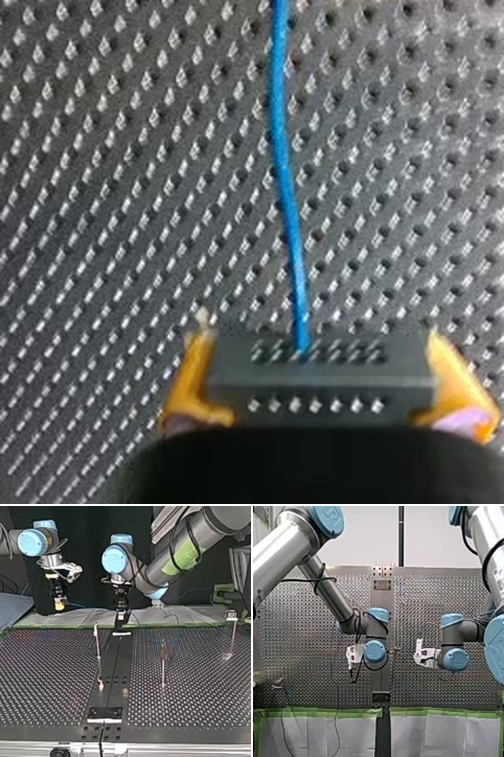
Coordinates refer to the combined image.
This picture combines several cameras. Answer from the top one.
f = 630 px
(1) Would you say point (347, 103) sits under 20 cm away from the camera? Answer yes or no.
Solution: No.
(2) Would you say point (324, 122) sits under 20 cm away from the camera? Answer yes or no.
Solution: No.
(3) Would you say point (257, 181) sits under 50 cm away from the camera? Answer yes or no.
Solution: Yes.
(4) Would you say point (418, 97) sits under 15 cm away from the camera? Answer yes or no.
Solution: No.
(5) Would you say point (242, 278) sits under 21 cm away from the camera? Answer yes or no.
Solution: No.
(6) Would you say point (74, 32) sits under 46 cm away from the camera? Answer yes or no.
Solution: Yes.
